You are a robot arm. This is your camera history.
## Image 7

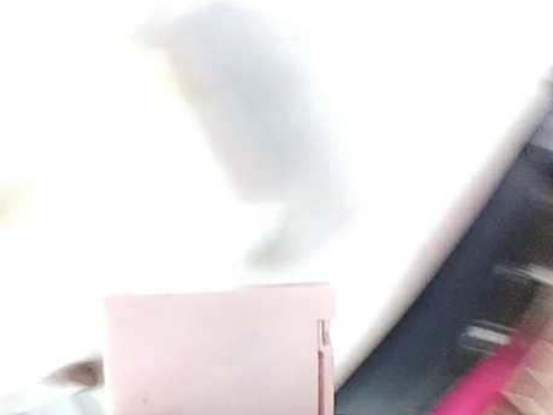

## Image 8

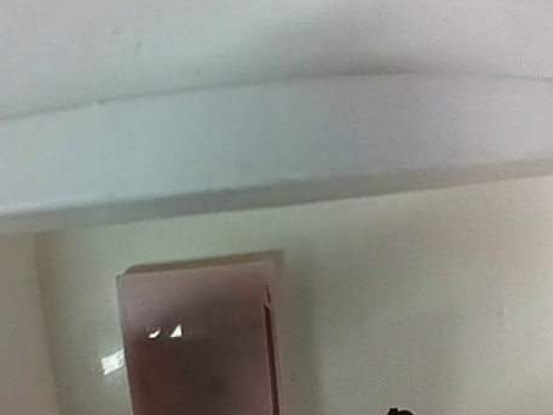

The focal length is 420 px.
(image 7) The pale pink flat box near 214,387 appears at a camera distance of 0.09 meters.
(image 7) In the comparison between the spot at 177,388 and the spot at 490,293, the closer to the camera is the spot at 177,388.
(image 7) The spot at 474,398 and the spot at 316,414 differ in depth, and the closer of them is the spot at 316,414.
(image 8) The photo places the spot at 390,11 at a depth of 0.08 meters.
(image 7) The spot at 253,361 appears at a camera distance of 0.09 meters.
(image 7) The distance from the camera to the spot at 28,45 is 0.26 meters.
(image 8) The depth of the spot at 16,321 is 0.11 meters.
